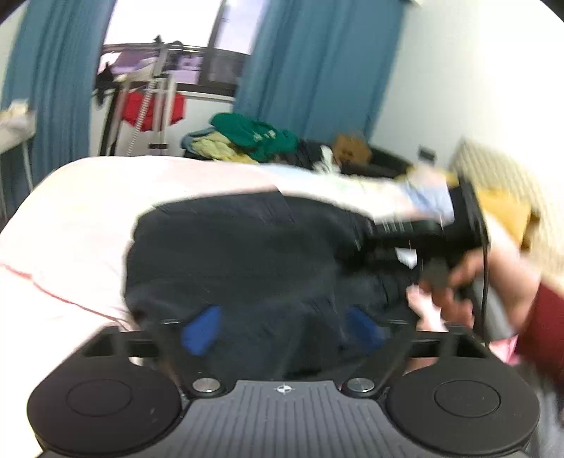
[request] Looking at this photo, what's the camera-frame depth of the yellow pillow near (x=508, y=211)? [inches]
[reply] I'd estimate 38.8 in.
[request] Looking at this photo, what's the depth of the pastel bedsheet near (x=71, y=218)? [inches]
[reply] I'd estimate 15.2 in.
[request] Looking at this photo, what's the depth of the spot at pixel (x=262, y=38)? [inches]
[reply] I'd estimate 54.3 in.
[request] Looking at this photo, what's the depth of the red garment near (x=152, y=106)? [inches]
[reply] I'd estimate 45.7 in.
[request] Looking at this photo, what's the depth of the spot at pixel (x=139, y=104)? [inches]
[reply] I'd estimate 44.2 in.
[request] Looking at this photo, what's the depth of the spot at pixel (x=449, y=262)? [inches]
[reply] I'd estimate 10.1 in.
